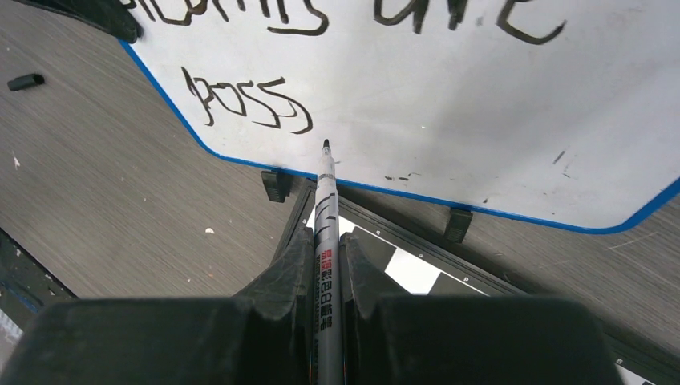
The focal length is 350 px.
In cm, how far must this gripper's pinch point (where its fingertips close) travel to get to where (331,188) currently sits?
2.2

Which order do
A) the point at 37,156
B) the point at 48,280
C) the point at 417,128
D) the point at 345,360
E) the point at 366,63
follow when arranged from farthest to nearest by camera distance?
1. the point at 48,280
2. the point at 37,156
3. the point at 417,128
4. the point at 366,63
5. the point at 345,360

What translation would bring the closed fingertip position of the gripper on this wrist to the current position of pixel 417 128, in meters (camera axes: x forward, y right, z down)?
(0.035, 0.046, -0.054)

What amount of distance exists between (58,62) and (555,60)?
0.453 metres

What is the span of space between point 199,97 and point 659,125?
0.780ft

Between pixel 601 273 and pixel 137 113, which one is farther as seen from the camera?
pixel 137 113

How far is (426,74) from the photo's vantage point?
0.501ft

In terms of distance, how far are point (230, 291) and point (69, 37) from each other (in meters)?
0.309

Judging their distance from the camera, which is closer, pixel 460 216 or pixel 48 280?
pixel 460 216

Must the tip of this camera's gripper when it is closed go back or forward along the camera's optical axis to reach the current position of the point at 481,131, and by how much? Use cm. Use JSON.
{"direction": "forward", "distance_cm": 2.1}

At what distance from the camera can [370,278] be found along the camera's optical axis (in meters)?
0.092

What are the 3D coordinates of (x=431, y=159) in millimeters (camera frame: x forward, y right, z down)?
(202, 55, -22)

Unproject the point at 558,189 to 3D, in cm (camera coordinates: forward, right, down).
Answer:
(18.9, 12.2, -0.4)

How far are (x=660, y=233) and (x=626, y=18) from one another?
0.181m

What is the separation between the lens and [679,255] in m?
0.222

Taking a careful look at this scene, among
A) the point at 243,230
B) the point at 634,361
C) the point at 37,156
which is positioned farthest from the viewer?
the point at 37,156

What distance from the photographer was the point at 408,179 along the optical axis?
0.741 feet

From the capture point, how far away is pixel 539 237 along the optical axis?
24.6 cm

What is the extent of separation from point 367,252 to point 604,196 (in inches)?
5.98

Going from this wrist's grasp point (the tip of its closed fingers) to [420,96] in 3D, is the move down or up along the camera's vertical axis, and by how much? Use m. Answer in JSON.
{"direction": "up", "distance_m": 0.066}

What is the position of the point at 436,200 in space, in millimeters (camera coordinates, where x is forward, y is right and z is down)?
(237, 69, 2)

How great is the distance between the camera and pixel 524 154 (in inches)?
6.90

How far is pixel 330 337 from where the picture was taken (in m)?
0.098

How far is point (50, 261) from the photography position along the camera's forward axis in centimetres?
42.3

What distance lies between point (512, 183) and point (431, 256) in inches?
3.23

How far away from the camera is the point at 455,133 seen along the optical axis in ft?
0.583

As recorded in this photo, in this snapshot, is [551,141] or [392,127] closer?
[551,141]
